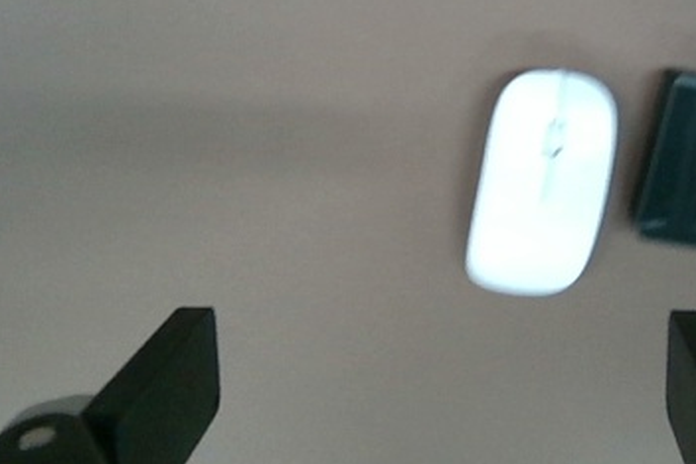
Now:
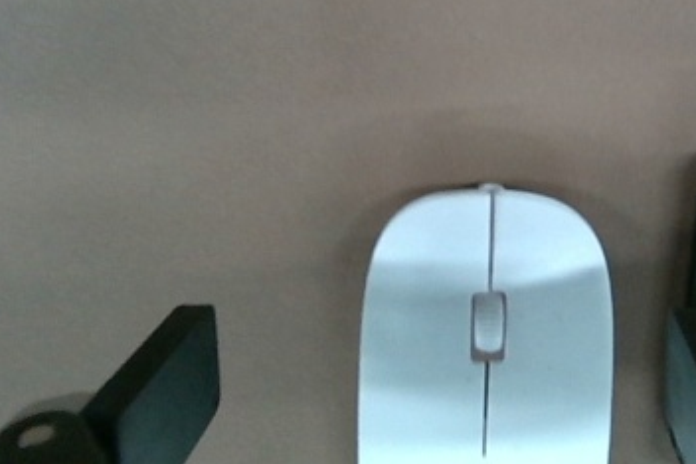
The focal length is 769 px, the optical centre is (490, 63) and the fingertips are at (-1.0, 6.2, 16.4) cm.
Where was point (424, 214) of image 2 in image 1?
[528, 80]
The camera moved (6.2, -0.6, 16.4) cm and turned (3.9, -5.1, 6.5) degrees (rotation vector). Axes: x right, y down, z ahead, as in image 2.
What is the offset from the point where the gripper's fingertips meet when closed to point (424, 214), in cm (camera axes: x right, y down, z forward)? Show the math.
Same point in image 1: (528, 80)
Lens distortion: small
Corrected for the turn = (528, 80) rotated by (-3.9, 5.1, -6.5) degrees = (602, 124)
Parallax in x = 602 − 424 = 178 px
Pixels from centre = 602 − 490 = 112 px
Depth = (focal length × move right − pixels from centre × move ahead) ÷ parallax = (769 × 6.2 − 112 × 16.4) ÷ 178 = (4767.8 − 1836.8) ÷ 178 = 2931 ÷ 178 = 16.5 cm
Right of the camera = (x − centre x) × depth ÷ focal length = (424 − 490) × 16.5 ÷ 769 = -1.4 cm
Down from the camera = (y − centre y) × depth ÷ focal length = (214 − 63) × 16.5 ÷ 769 = 3.2 cm
Offset = (right, down, depth) − fingertips = (-1.4, 3.2, 16.5) − (-1.0, 6.2, 16.4) = (-0.4, -3.0, 0.1) cm
Would closing now pinch that exact spot? no
